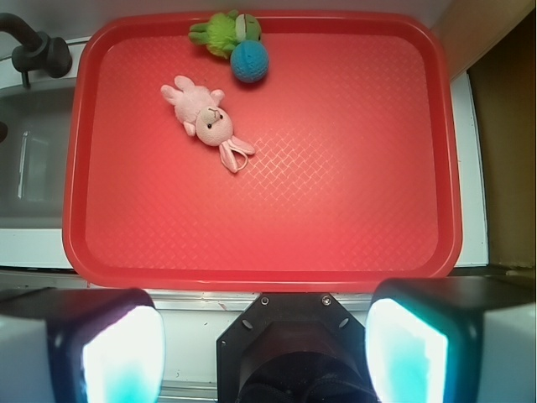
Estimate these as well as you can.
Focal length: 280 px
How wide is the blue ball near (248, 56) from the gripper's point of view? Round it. Something like 4 centimetres.
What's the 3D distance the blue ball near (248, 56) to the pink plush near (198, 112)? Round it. The distance is about 8 centimetres.
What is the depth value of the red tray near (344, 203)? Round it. Depth: 32 centimetres.
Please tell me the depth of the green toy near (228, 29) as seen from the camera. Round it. 31 centimetres.
